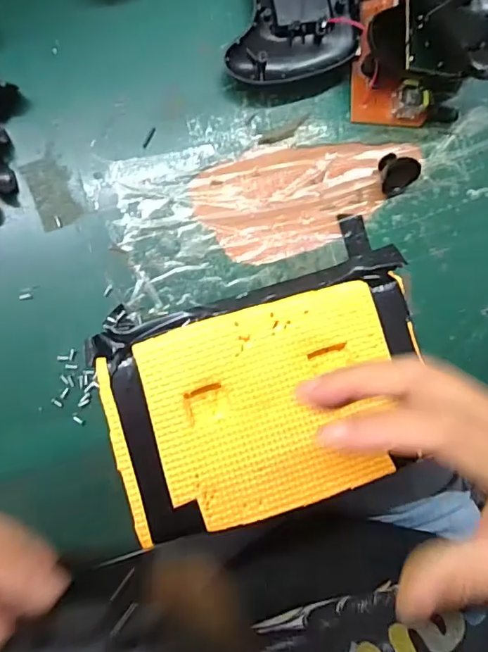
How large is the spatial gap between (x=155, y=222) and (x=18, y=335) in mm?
109

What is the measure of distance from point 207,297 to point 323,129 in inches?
5.34

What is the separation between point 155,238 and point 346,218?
12.4cm

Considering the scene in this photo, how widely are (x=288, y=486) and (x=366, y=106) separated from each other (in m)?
0.249

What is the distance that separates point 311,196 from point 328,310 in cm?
7.9

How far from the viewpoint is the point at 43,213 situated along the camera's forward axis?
304mm

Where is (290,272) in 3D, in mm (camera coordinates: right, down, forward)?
(30, -34, 315)

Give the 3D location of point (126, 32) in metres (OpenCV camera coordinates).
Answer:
(-0.076, -0.189, 0.317)

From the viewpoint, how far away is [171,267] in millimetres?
308

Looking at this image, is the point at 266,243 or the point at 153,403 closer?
the point at 153,403

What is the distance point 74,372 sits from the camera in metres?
0.300

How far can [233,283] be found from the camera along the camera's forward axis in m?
0.311

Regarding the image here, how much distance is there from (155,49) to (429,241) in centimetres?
21.8

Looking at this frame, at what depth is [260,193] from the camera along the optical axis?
318 mm

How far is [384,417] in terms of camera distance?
0.175 meters

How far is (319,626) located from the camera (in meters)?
0.261

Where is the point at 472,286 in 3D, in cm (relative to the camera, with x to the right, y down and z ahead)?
(15.3, -2.6, 32.9)

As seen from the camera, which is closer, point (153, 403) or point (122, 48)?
point (153, 403)

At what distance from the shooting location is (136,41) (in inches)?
12.46

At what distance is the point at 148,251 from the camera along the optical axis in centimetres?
30.7
